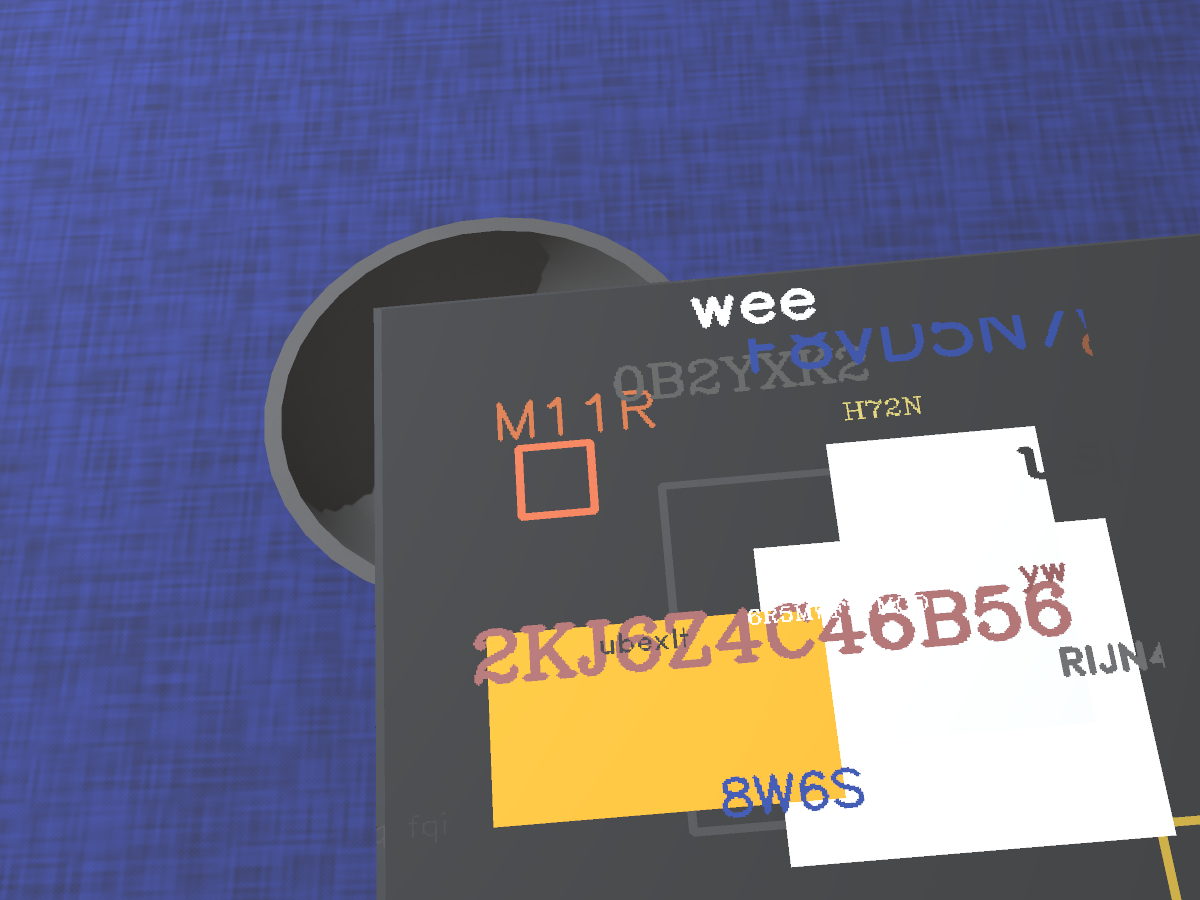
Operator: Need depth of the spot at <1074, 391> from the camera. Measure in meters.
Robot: 0.160 m
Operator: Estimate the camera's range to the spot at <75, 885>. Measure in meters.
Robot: 0.315 m
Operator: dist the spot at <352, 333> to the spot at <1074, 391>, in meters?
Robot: 0.209 m
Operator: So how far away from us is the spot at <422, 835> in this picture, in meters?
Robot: 0.144 m
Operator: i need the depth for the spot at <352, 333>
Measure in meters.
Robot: 0.351 m
